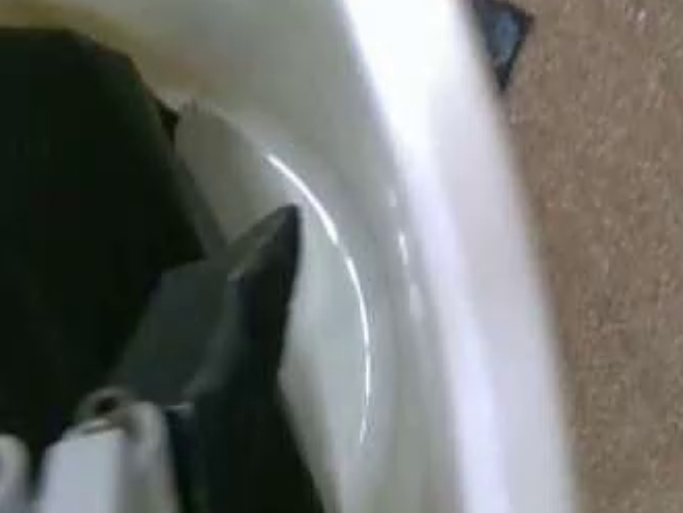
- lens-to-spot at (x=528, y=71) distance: 0.33 meters
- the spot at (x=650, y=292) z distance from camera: 0.31 meters
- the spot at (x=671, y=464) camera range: 0.31 meters
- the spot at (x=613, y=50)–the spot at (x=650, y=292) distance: 0.09 meters
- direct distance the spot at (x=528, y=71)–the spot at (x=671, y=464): 0.16 meters
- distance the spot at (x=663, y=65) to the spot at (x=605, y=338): 0.11 meters
